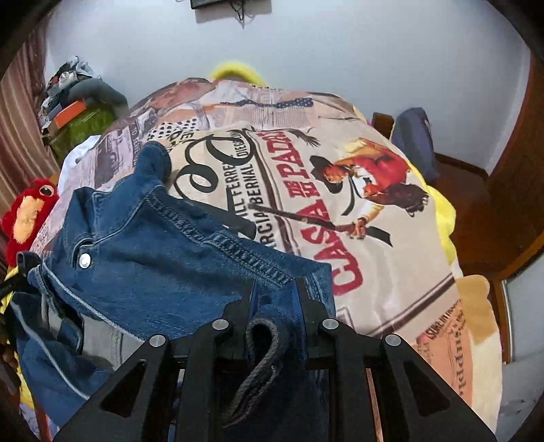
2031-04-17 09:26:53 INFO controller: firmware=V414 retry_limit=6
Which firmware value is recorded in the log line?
V414
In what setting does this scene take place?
An indoor room with pale walls
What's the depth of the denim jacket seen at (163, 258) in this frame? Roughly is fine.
14 centimeters
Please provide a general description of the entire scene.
A dark gripper reaches in from the bottom of the view toward a large heap of fabric items, which includes dark blue denim and a pale printed cloth with red lettering and colourful illustrations. A red plush item lies at the left, and further assorted items are visible in the background. A pale wall and a brown floor can be seen beyond the heap.
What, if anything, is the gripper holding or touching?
Dark blue denim fabric
